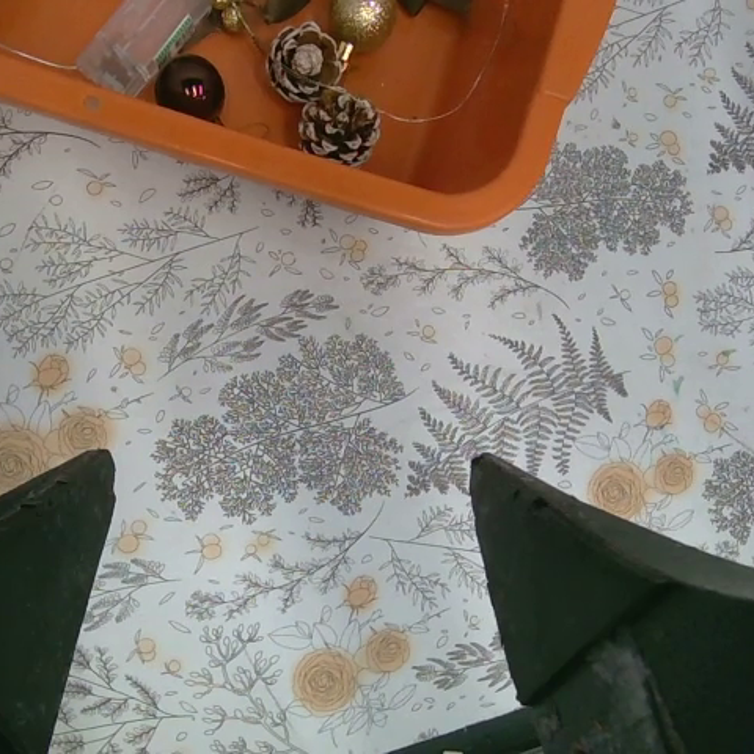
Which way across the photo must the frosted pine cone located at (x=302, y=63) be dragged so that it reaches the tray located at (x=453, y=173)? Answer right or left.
right
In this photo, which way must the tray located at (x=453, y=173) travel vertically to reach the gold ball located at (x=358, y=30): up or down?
up
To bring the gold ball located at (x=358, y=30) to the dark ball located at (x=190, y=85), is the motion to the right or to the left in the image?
left
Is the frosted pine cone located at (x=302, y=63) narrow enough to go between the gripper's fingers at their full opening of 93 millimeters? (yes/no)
yes
